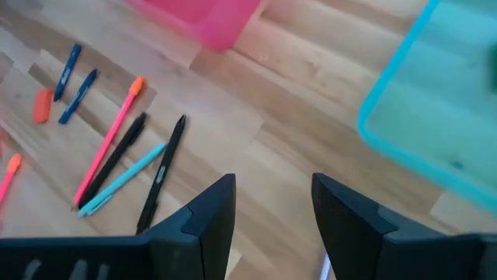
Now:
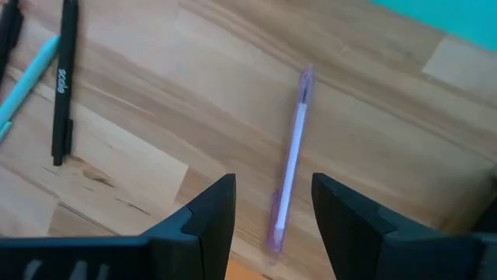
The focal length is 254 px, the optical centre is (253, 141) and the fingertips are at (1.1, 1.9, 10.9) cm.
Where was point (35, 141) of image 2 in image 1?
[125, 213]
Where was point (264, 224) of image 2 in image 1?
out of view
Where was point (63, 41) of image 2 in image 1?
[168, 147]
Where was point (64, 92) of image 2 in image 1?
[160, 181]
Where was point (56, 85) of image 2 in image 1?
[155, 176]
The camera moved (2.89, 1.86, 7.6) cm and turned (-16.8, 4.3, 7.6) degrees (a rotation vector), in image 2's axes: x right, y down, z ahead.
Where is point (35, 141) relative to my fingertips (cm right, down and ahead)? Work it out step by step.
Match in image 1: (125, 213)
Lens distortion: small
Without the rotation = (125, 213) rotated by (16.8, -4.3, -7.6) degrees = (113, 155)
Shift in x = 113 - 35 = 78 px
Pixels from centre = 113 - 253 = -140 px
Depth = (focal length * move right - pixels from centre * move ahead) / shift = (254 * 2.89 - (-140) * 7.6) / 78 = (734.06 - (-1064)) / 78 = 1798.06 / 78 = 23.1 cm
Right of the camera: about -20.3 cm
Down from the camera: about 0.0 cm
Offset = (right, down, depth) - fingertips = (-20.3, 0.0, 23.1) - (1.1, 1.9, 10.9) = (-21.4, -1.9, 12.2) cm
Is that point where the fingertips would close? no
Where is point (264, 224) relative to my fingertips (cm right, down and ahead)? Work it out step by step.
Match in image 1: out of view, so can't triangulate
Depth by eye: about 19.4 cm
Right of the camera = (x - centre x) * depth / focal length = (264 - 253) * 19.4 / 254 = 0.8 cm
Down from the camera = (y - centre y) * depth / focal length = (224 - 141) * 19.4 / 254 = 6.3 cm
Offset = (right, down, depth) - fingertips = (0.8, 6.3, 19.4) - (1.1, 1.9, 10.9) = (-0.3, 4.4, 8.5) cm
Is that point where the fingertips would close? no
